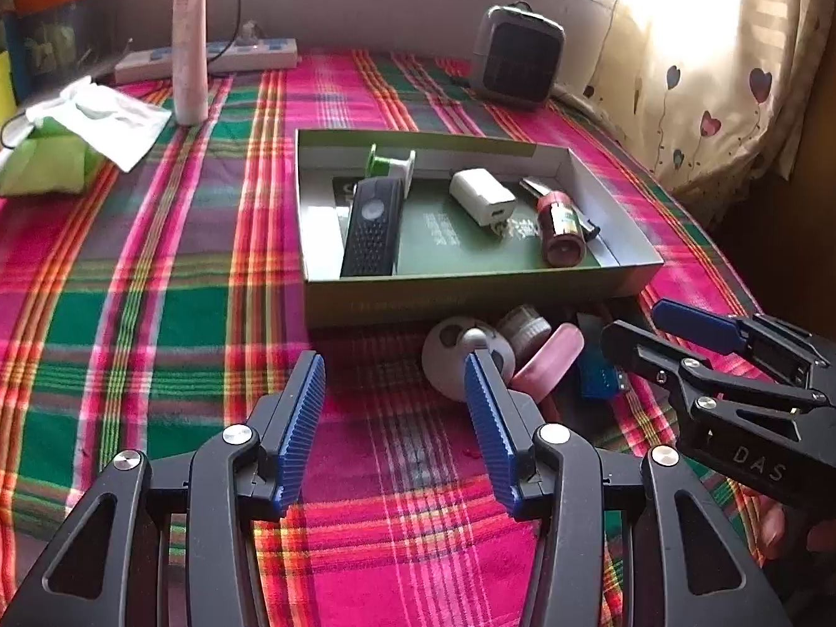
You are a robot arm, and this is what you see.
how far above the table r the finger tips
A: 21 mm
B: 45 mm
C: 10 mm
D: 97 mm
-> B
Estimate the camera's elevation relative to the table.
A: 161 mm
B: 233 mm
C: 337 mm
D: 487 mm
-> A
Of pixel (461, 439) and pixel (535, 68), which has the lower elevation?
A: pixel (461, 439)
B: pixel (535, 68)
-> A
